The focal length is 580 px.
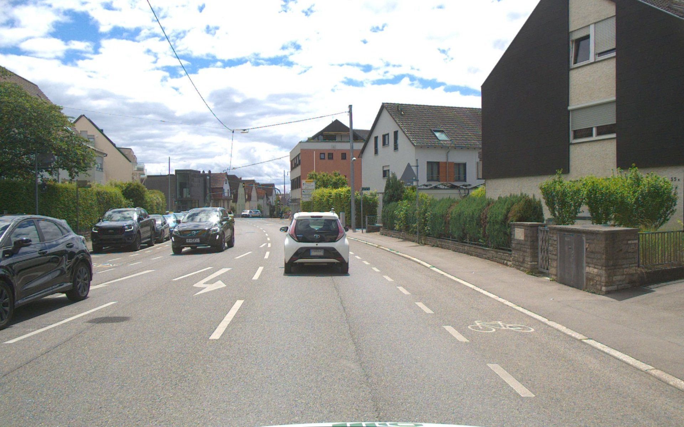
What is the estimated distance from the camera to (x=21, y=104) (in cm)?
2238

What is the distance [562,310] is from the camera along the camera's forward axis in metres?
8.97

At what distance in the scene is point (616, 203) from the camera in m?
15.5

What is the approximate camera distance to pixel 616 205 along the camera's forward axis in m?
15.5

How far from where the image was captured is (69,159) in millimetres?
24446

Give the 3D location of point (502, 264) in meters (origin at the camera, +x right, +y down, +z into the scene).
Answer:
(4.21, 1.41, 15.60)

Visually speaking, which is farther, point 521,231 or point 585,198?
point 585,198

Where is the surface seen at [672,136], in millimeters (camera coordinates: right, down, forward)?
(10431, -2249, 18466)

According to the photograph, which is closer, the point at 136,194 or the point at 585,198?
the point at 585,198

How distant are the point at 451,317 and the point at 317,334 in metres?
2.34

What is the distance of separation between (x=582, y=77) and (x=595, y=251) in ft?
43.5

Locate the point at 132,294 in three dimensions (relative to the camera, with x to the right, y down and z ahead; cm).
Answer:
(-400, 150, 1072)

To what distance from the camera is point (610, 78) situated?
20.8 metres

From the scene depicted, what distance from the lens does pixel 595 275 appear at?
10.8 metres

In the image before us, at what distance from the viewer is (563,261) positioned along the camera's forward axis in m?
12.2

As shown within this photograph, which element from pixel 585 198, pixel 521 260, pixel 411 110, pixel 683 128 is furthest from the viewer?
pixel 411 110

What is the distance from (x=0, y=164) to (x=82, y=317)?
2271cm

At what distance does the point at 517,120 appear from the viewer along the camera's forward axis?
25288 millimetres

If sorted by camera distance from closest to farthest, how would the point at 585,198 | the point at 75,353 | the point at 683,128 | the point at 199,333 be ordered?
the point at 75,353
the point at 199,333
the point at 585,198
the point at 683,128

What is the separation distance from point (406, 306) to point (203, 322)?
3.24 metres

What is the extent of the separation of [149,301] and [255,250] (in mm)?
12775

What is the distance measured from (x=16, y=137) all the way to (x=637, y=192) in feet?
74.5

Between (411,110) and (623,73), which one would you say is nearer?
(623,73)
